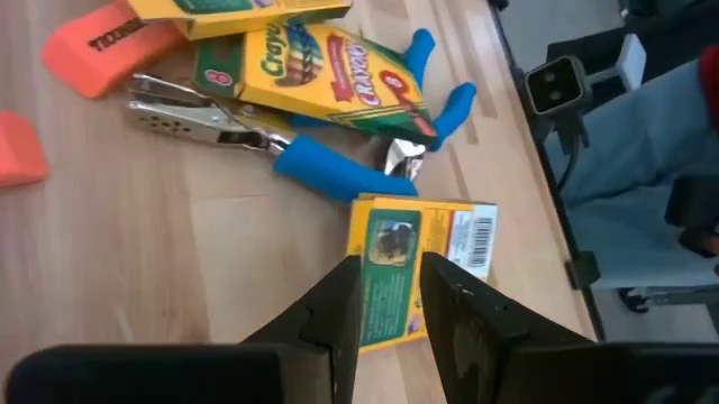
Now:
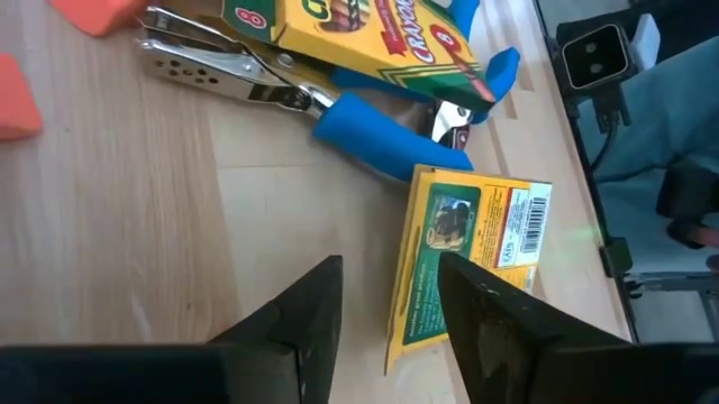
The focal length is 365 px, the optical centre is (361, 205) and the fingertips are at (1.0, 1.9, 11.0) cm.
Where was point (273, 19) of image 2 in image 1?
[237, 77]
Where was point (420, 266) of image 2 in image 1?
[366, 280]
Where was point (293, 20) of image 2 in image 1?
[251, 80]
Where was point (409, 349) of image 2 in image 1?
[361, 351]
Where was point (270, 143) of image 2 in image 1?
[236, 177]
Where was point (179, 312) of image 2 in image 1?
[155, 319]
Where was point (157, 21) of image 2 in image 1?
[141, 85]
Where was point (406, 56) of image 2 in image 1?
[352, 102]
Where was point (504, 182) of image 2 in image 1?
[446, 205]
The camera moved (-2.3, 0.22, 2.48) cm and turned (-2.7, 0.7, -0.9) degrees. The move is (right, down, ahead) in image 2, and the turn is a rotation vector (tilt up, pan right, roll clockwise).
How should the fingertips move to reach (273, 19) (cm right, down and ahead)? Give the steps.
Match in image 1: (237, 77)
Lens distortion: small
With the camera's turn undone = (237, 77) rotated by (2.7, -0.7, 0.9) degrees = (232, 55)
Disparity in x = 232 − 273 = -41 px
Pixels from centre = 232 − 361 = -129 px
Depth = (focal length × move right − pixels from centre × move ahead) / disparity = (365 × (-2.3) − (-129) × 2.48) / (-41) = (-839.5 − (-319.92)) / (-41) = -519.58 / (-41) = 12.7 cm
Right of the camera = (x − centre x) × depth / focal length = (273 − 361) × 12.7 / 365 = -3.1 cm
Down from the camera = (y − centre y) × depth / focal length = (19 − 205) × 12.7 / 365 = -6.5 cm
Offset = (right, down, depth) − fingertips = (-3.1, -6.5, 12.7) − (1.0, 1.9, 11.0) = (-4.1, -8.4, 1.7) cm
Between the fingers? no
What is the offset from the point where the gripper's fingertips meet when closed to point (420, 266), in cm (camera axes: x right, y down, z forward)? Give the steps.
Match in image 1: (366, 280)
Lens distortion: small
With the camera's turn undone = (366, 280) rotated by (2.7, -0.7, 0.9) degrees = (360, 262)
Disparity in x = 360 − 420 = -60 px
Pixels from centre = 360 − 361 = -1 px
Depth = (focal length × move right − pixels from centre × move ahead) / disparity = (365 × (-2.3) − (-1) × 2.48) / (-60) = (-839.5 − (-2.48)) / (-60) = -837.02 / (-60) = 14.0 cm
Right of the camera = (x − centre x) × depth / focal length = (420 − 361) × 14.0 / 365 = 2.3 cm
Down from the camera = (y − centre y) × depth / focal length = (266 − 205) × 14.0 / 365 = 2.3 cm
Offset = (right, down, depth) − fingertips = (2.3, 2.3, 14.0) − (1.0, 1.9, 11.0) = (1.3, 0.4, 3.0) cm
Between the fingers? no
